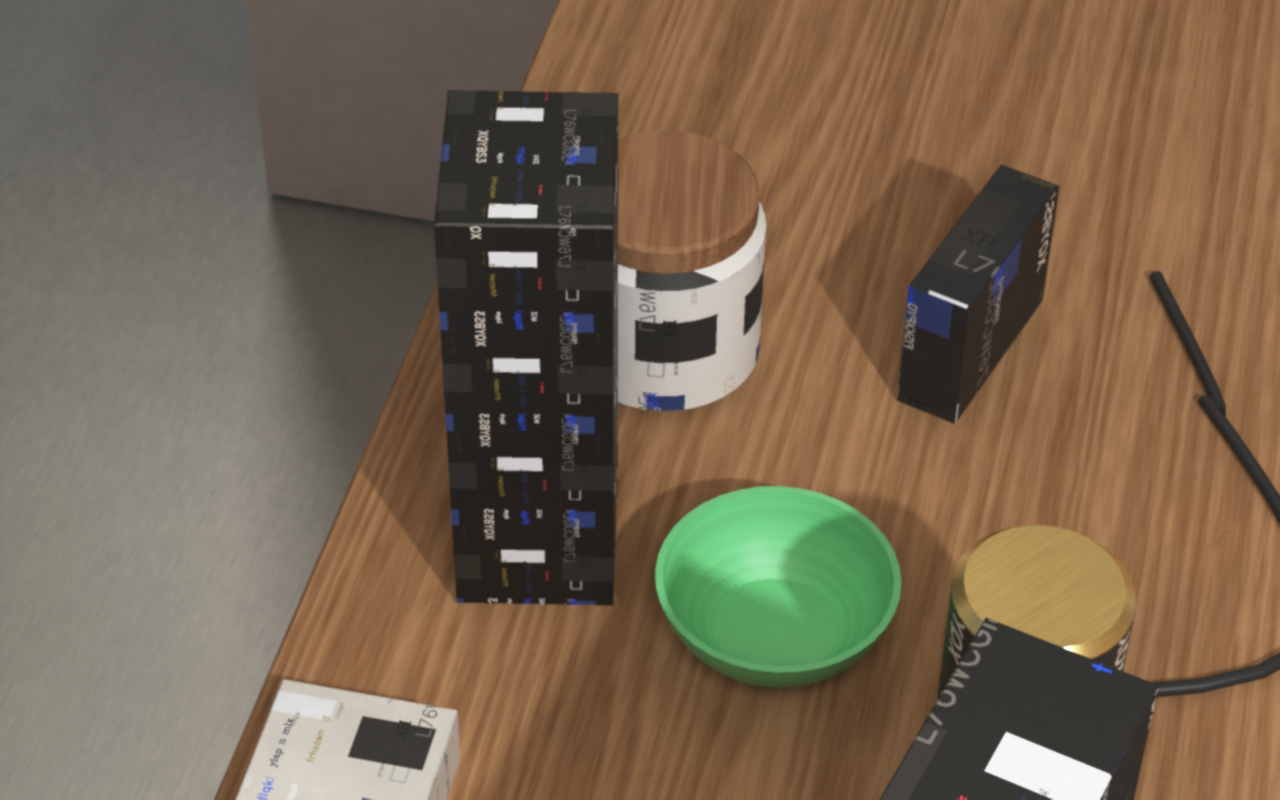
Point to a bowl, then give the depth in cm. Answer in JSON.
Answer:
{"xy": [777, 585], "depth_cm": 118.5}

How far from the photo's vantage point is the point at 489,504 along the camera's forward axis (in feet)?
3.733

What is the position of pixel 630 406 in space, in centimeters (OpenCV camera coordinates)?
(-0.4, 0.3, 126.2)

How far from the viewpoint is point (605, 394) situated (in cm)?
109.2

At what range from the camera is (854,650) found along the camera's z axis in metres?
1.121

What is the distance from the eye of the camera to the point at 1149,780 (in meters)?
1.121

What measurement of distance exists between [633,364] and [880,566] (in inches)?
5.86

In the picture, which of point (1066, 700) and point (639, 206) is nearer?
point (1066, 700)

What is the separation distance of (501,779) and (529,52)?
1.332 metres

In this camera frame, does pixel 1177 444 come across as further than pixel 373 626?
Yes

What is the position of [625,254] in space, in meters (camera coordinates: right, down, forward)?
(-0.006, -0.061, 1.196)

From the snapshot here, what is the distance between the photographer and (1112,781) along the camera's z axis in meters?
0.879

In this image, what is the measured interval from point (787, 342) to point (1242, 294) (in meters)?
0.212

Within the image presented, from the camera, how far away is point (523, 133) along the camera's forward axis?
1.067 meters

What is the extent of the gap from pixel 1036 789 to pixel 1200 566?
352mm

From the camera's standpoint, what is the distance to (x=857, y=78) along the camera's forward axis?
1.422m

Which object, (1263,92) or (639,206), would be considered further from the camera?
(1263,92)

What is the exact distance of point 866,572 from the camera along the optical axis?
1.169 meters
